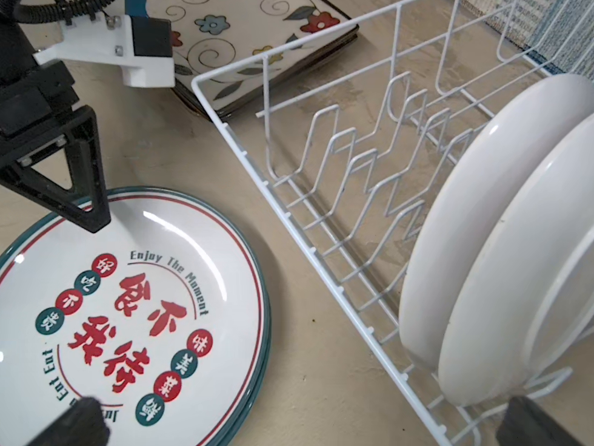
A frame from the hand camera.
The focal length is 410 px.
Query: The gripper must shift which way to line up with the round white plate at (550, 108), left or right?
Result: right
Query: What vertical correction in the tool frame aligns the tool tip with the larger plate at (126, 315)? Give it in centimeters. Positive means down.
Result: 12.2
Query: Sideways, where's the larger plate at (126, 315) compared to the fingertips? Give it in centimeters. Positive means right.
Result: -12.7
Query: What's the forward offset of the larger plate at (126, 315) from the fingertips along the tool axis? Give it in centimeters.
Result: 16.9
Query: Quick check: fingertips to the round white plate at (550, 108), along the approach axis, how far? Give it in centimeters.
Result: 14.1
